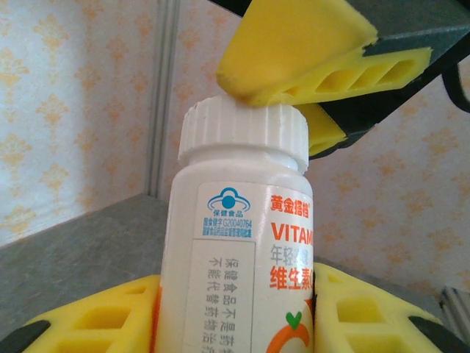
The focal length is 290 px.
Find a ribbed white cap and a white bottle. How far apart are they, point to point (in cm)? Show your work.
Ribbed white cap: at (219, 120), depth ≈ 7.6 cm
White bottle: at (237, 282), depth ≈ 6.3 cm
Gap across the image ≈ 3.8 cm
Depth gap = 7.6 - 6.3 = 1.3 cm
Distance = √(gap across the image² + depth gap²) = √(3.8² + 1.3²) = 4.0 cm
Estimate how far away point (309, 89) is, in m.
0.08
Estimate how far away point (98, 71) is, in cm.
56.5
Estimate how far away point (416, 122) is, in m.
0.55
